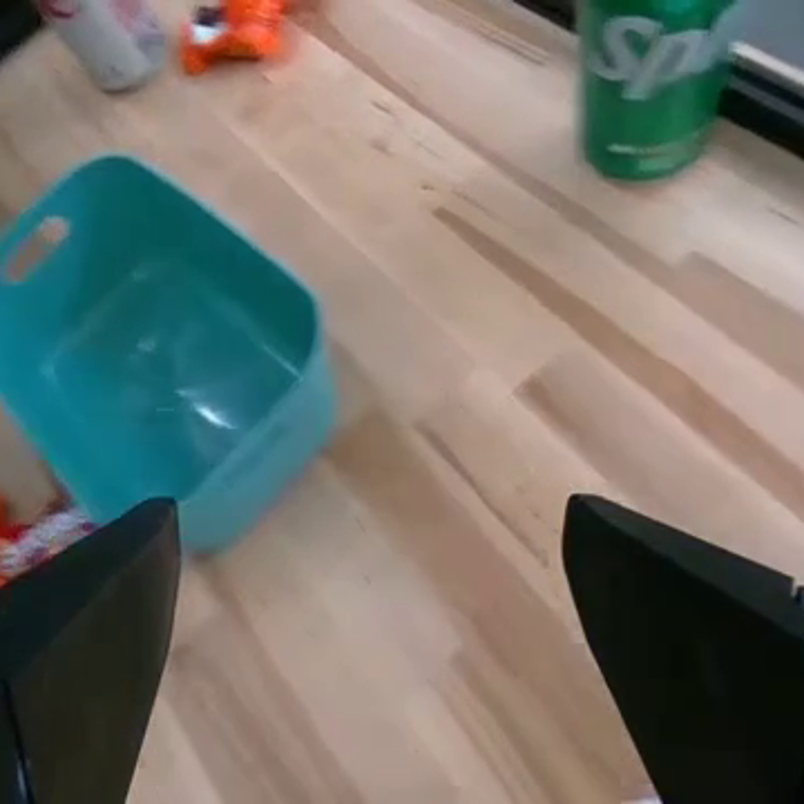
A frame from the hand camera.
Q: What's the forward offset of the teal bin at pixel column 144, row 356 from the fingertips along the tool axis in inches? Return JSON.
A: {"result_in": 12.4}
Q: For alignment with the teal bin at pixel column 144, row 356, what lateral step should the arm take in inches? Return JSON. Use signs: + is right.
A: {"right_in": -4.4}
